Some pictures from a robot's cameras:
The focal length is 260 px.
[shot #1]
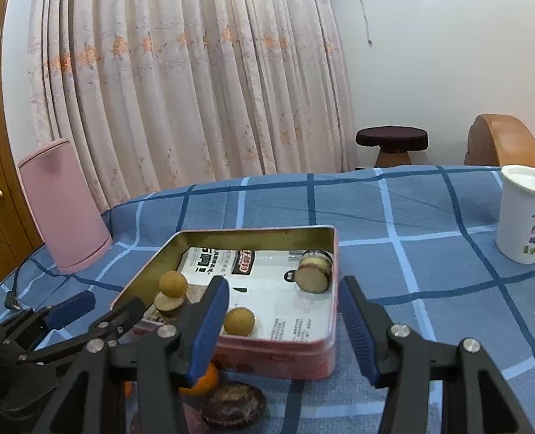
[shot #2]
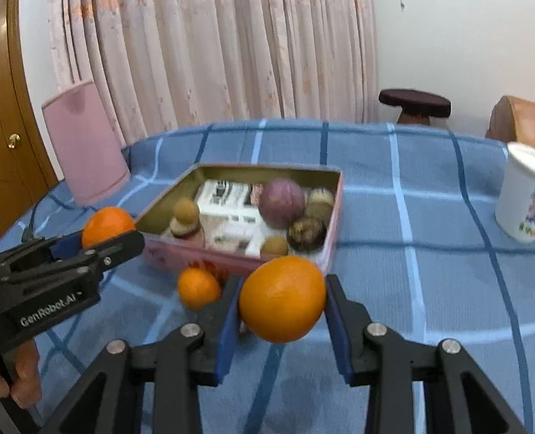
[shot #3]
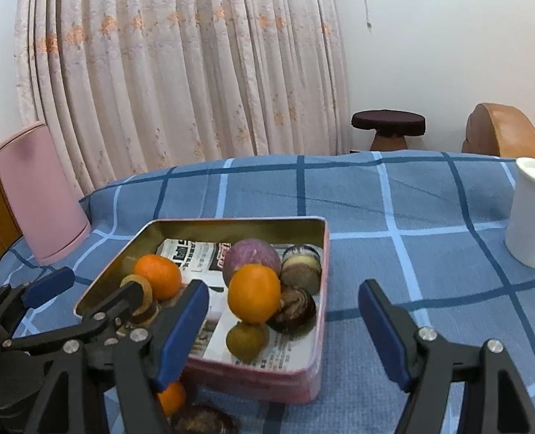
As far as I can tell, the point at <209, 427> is 4 inches from the camera.
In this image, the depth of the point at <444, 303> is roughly 6 inches.
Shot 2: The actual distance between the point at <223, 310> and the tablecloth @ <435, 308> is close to 7 inches.
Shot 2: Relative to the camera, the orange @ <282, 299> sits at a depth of 4 inches.
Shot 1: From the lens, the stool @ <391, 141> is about 67 inches away.
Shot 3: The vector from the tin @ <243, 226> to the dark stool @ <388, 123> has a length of 71 inches.
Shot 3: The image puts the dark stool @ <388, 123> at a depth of 64 inches.
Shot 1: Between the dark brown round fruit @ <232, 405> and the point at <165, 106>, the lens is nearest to the dark brown round fruit @ <232, 405>.
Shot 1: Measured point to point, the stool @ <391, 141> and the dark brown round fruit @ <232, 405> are 78 inches apart.
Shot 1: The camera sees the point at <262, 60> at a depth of 56 inches.
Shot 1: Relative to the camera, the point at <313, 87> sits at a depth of 74 inches.
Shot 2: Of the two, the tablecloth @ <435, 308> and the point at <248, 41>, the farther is the point at <248, 41>.
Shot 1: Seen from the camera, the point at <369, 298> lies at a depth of 8 inches.
